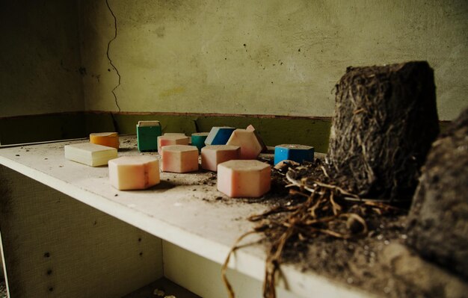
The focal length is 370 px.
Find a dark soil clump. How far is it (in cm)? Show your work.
Position in the image: (383, 128)
Edge pixels: (367, 196), (398, 64)
Span in the image = √((398 − 367)² + (196 − 64)²) = 136 px
Real span ≈ 13.9 cm
Distance = focal length × real span / span in the image = 370 × 13.9 / 136 = 37.8 cm
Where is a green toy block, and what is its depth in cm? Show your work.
Position in the image: (148, 135)
Edge pixels: (146, 151), (150, 121)
Span in the image = √((150 − 146)² + (151 − 121)²) = 30 px
Real span ≈ 5.7 cm
Distance = focal length × real span / span in the image = 370 × 5.7 / 30 = 70.3 cm
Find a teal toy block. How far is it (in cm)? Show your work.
Position in the image: (294, 153)
Edge pixels: (274, 153), (313, 153)
Span in the image = 313 − 274 = 39 px
Real span ≈ 5.9 cm
Distance = focal length × real span / span in the image = 370 × 5.9 / 39 = 56.0 cm
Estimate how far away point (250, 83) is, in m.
0.87
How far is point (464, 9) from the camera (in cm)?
60.5
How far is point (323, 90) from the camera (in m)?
0.76
